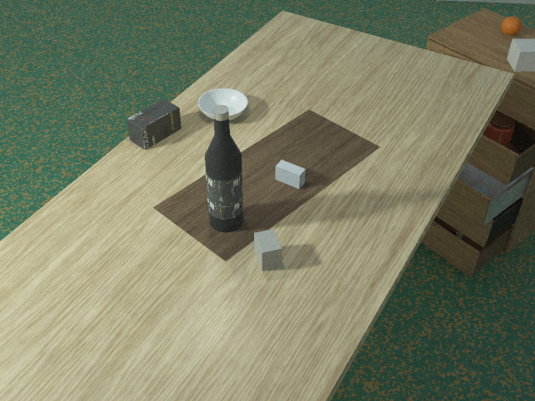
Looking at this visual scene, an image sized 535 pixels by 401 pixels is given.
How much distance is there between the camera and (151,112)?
1.70 metres

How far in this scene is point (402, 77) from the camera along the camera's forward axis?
1954 mm

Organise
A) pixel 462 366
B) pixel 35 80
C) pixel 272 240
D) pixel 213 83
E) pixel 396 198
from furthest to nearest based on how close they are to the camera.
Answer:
1. pixel 35 80
2. pixel 462 366
3. pixel 213 83
4. pixel 396 198
5. pixel 272 240

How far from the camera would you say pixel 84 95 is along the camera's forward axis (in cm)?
322.8

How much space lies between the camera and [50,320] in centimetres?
129.6

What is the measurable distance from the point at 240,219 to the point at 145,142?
1.216 ft

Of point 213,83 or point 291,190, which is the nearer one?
point 291,190

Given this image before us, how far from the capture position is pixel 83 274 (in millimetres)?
1383

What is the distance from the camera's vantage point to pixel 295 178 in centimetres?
156.9

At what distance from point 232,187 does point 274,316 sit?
281 mm

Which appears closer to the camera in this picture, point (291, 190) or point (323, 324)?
point (323, 324)

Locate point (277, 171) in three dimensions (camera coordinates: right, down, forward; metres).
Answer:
(0.025, -0.068, 1.588)

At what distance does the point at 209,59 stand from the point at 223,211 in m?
2.20

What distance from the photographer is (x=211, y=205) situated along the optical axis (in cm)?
143.4

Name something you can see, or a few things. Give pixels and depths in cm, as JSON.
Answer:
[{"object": "box", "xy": [154, 124], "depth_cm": 167.1}, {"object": "bowl", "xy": [223, 98], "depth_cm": 183.6}]

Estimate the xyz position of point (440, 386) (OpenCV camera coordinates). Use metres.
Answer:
(0.534, 0.572, 2.059)

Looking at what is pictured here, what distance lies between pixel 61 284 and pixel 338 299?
562 millimetres

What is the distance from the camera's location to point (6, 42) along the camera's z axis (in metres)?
3.60
